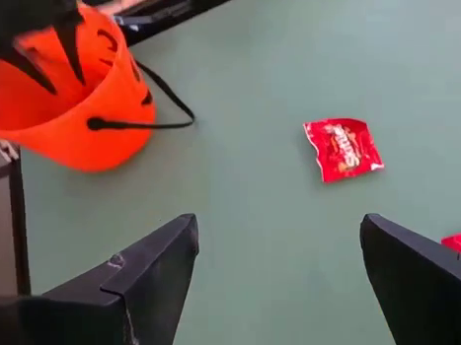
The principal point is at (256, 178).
- Suppose the camera sits at the origin with axes x right, y down, z forward. Where, in cm, is the red candy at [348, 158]?
= (11.0, -2.3, 37.3)
